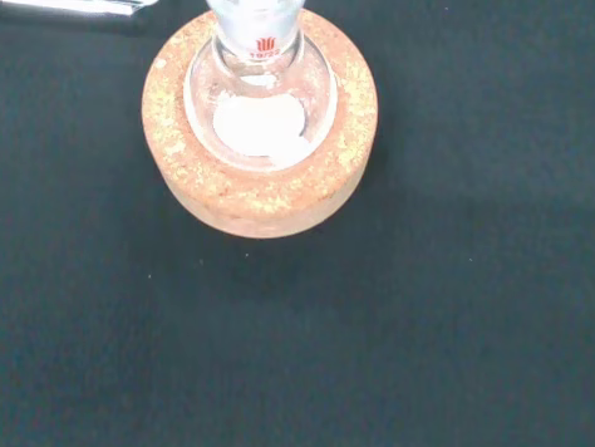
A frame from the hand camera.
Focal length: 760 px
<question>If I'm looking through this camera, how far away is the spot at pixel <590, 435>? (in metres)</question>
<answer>0.258 metres</answer>
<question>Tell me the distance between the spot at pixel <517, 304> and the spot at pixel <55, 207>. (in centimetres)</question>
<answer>16.6 centimetres</answer>
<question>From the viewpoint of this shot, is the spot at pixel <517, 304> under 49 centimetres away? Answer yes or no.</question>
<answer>Yes</answer>
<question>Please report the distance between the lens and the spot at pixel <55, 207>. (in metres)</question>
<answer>0.274 metres</answer>
